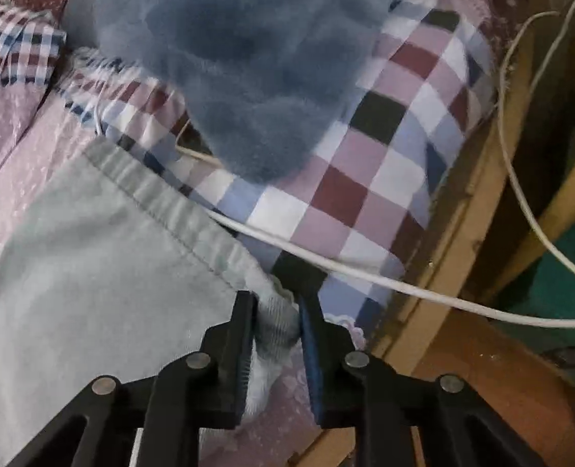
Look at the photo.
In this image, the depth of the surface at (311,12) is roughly 130 mm.
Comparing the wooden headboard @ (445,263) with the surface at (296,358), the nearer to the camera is the surface at (296,358).
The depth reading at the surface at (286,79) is 141 mm.
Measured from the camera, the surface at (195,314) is 149 mm away.
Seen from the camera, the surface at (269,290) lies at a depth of 131 mm.
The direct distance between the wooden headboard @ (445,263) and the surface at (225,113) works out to 164 mm.
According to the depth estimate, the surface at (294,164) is 151 mm from the camera.
